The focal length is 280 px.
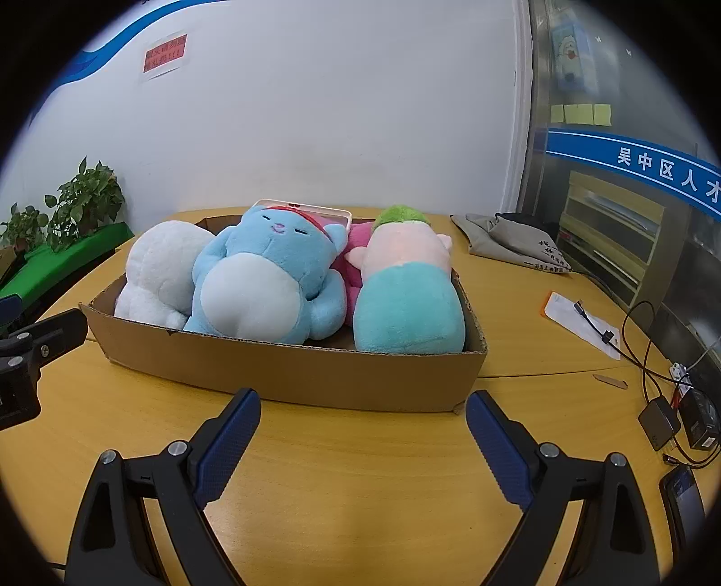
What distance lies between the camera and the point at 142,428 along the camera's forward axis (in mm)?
194

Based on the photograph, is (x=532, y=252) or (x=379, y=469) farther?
(x=532, y=252)

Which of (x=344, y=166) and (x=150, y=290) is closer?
(x=150, y=290)

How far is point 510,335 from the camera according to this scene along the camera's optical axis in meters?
0.366

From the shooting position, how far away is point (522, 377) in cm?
29.4

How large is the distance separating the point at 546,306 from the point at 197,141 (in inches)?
46.92

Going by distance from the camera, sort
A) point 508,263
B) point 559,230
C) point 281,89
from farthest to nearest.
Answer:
1. point 559,230
2. point 281,89
3. point 508,263

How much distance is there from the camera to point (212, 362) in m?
0.211

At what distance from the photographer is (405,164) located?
2.826 feet

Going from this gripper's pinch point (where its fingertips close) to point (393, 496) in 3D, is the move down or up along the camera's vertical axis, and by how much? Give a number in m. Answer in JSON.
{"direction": "down", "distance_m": 0.110}

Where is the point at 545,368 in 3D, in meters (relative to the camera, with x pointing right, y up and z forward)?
(0.246, -0.077, 0.309)

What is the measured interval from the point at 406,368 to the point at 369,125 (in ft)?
2.897

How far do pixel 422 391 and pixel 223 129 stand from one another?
105.3 cm

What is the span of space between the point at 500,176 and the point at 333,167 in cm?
62.3

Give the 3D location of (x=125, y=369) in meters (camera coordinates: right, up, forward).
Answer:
(-0.297, -0.074, 0.250)

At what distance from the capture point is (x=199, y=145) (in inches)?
30.50

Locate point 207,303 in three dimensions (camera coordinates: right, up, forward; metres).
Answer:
(-0.120, 0.006, 0.193)

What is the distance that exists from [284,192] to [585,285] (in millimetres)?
1008

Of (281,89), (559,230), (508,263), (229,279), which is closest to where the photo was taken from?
(229,279)

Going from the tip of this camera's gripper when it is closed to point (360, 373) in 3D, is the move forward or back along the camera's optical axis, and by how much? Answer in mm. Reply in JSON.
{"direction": "forward", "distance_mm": 78}

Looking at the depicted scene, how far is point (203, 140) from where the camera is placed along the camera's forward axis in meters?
0.765

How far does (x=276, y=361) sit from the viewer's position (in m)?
0.203

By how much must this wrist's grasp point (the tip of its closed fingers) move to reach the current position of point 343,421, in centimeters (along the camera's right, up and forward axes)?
(-1.8, -6.6, 11.2)

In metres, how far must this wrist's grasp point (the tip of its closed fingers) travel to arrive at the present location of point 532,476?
0.087

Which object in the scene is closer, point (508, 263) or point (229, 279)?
point (229, 279)

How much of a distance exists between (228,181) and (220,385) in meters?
0.918

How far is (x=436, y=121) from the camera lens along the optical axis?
769 mm
